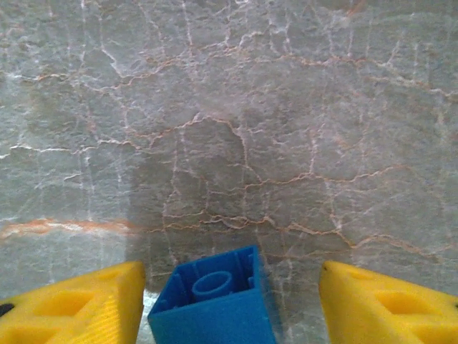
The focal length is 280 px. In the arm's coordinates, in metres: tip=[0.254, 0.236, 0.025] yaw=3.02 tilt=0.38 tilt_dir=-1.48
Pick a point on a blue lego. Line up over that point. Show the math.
Blue lego: at (211, 304)
Where the gripper would land: (233, 275)
Offset right in the picture ≈ -0.004 m
Offset up in the picture ≈ 0.002 m
Picture right, in the arm's axes = (cos(yaw), sin(yaw)) = (cos(3.02), sin(3.02)) = (-0.993, 0.121)
Picture up, in the arm's axes = (-sin(yaw), cos(yaw)) = (-0.121, -0.993)
Move = offset right × picture right + offset up × picture up = -0.004 × (-0.993, 0.121) + 0.002 × (-0.121, -0.993) = (0.004, -0.002) m
Goal = tip + move = (0.254, 0.236) + (0.004, -0.002) = (0.258, 0.234) m
Length of the move = √(0.004² + (-0.002)²) = 0.004 m
Lined up before moving (within 0.02 m)? 0.004 < 0.02, so yes
